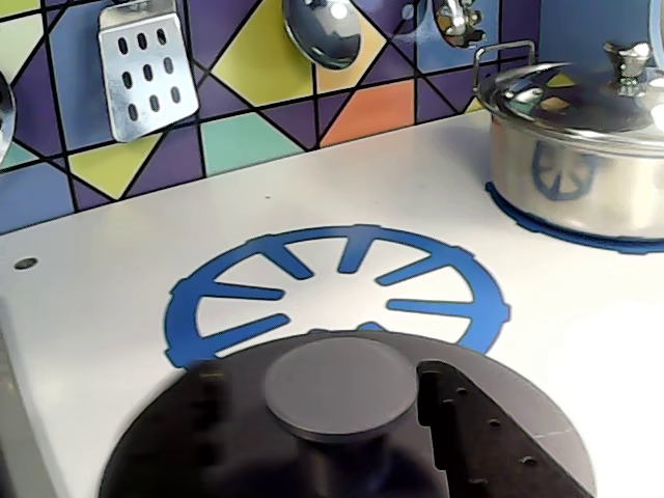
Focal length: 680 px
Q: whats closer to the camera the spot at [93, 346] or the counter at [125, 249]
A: The spot at [93, 346]
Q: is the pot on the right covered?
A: yes, it has a lid on
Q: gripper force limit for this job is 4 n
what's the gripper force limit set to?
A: 4 n
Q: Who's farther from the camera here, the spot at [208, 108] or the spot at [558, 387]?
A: The spot at [208, 108]
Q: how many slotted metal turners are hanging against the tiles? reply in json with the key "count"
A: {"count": 1}
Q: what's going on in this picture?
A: a toy-like kitchen stovetop with blue burner shapes, a shiny metal pot at the right, utensils hanging in front of colourful tiles, and a dark round object with a knob up close.
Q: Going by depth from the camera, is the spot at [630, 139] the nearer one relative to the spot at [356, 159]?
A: Yes
